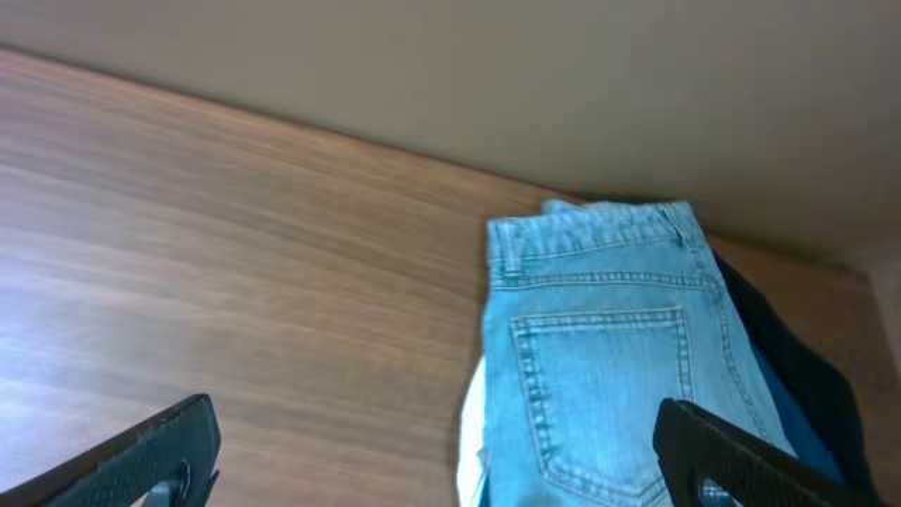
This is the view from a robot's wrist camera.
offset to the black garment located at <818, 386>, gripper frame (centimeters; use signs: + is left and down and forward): (-31.0, 18.8, 22.8)
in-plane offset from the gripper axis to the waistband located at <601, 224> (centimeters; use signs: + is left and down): (-12.8, 6.6)
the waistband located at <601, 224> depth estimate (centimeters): 38.1
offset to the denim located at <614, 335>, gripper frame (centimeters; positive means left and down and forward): (-12.0, 12.0, 20.2)
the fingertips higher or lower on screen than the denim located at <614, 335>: lower
